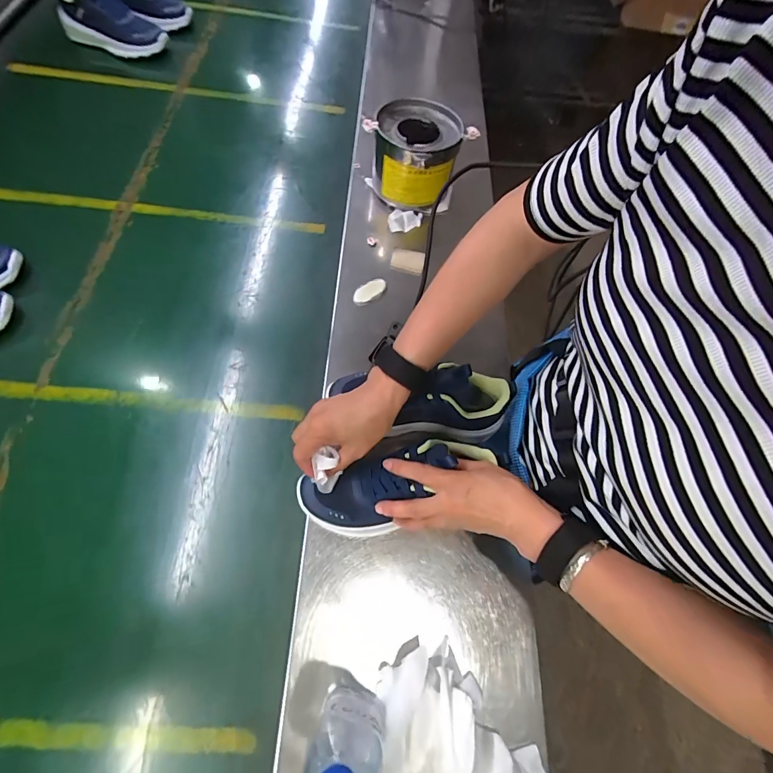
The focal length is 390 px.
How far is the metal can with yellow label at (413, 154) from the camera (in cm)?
67.2
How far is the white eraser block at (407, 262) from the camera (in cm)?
65.0
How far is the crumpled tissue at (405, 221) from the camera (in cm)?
67.9
